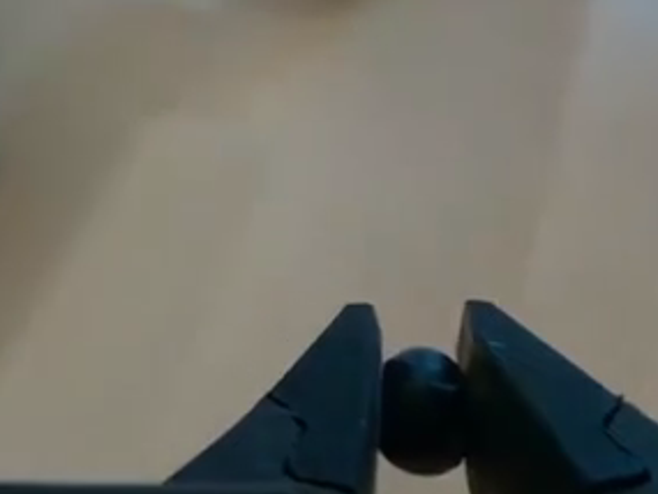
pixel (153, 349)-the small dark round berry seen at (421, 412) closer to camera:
small dark round berry seen at (421, 412)
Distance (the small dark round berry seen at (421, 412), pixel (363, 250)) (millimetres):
165
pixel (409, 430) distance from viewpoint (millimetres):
93
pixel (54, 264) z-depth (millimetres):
241
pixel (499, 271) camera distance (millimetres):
260
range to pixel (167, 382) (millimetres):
227
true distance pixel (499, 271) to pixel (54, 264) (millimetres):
149
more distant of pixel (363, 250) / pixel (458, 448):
pixel (363, 250)
